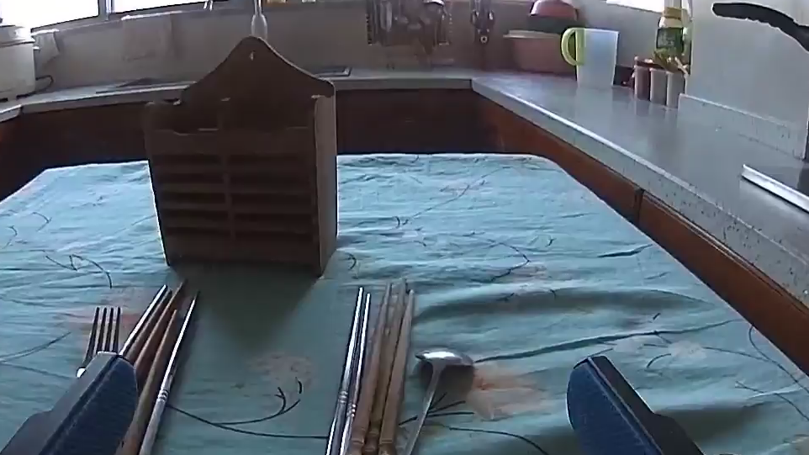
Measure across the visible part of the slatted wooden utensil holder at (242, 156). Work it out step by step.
Actual size ~ 18.6 cm
Opposite edges: (239, 44), (241, 261)
Size in pixels = sqrt((241 - 239)**2 + (261 - 44)**2) = 217 px
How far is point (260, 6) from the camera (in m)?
1.73
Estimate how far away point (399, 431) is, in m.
0.24
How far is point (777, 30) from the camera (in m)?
0.55
